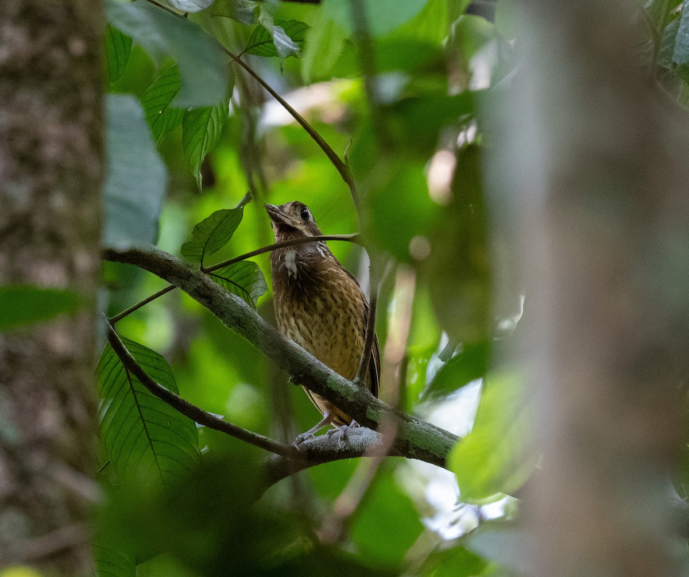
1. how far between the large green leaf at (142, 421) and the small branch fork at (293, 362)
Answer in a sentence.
My estimate is 13.3 cm.
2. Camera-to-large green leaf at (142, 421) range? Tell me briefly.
Around 98.4 cm.
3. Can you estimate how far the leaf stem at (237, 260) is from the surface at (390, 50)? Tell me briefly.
Close to 34.6 cm.
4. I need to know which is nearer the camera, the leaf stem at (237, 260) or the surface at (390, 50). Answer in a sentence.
The surface at (390, 50) is closer.
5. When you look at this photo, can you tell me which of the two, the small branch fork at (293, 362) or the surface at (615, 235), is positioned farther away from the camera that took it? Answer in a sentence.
I'd go with the small branch fork at (293, 362).
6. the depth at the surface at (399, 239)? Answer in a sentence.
The depth is 62.8 cm.
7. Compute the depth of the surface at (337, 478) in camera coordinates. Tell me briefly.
Depth: 95.2 cm.
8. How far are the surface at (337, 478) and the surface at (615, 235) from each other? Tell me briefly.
About 49.5 cm.
